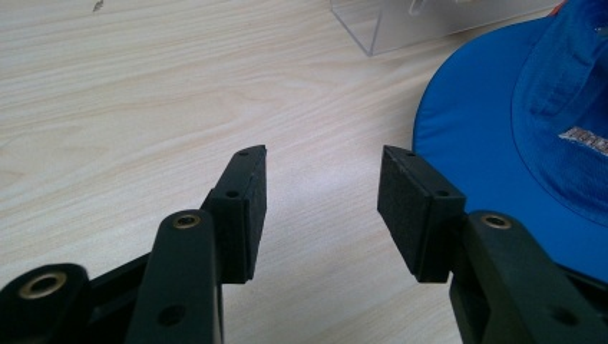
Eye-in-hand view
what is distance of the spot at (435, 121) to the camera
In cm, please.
I'd say 16.1 cm.
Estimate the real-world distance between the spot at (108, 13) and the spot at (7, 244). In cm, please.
18.0 cm
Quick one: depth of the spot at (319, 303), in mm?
Roughly 136 mm from the viewpoint.
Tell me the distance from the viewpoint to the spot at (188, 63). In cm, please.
Maybe 21.0 cm.
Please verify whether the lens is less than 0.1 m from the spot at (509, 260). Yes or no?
Yes
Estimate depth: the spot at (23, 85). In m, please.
Depth: 0.193 m.
